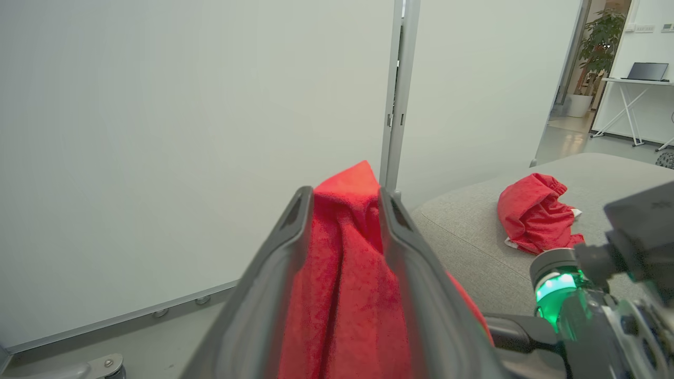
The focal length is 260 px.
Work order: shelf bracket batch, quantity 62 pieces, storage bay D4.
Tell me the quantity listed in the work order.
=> The work order lists a quantity of 62 pieces.
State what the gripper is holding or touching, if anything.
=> The gripper is holding a piece of red fabric between its two fingers.
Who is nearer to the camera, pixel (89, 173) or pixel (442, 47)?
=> pixel (89, 173)
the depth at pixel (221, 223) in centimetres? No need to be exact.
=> 67
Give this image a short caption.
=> Robot gripper lifting red fabric
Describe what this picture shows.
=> A gripper holds up red fabric in front of pale panels, with another crumpled red cloth item on a grey surface, part of a robot with a green light at the right, and a laptop on a white table in the background.
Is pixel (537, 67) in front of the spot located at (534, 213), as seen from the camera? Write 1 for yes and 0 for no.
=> 0
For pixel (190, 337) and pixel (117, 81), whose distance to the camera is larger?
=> pixel (190, 337)
